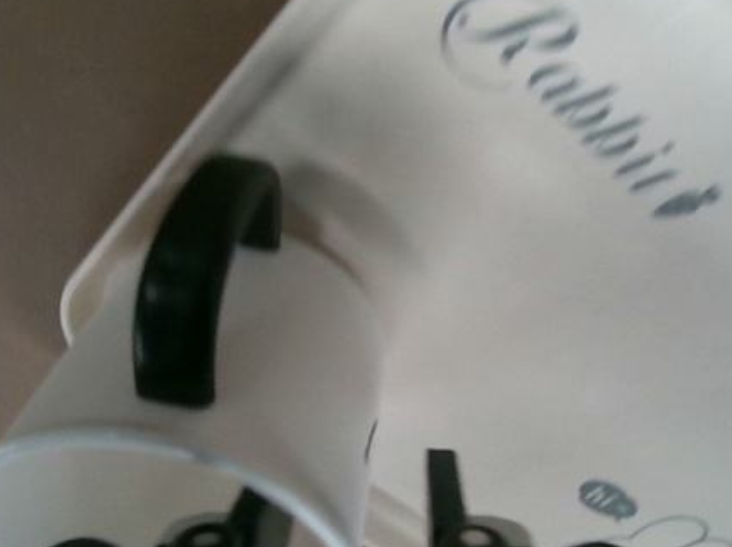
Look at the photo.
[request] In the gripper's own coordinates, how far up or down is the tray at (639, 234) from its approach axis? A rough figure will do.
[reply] Up: 3in.
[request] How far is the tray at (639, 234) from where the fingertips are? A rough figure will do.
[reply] Around 4in.
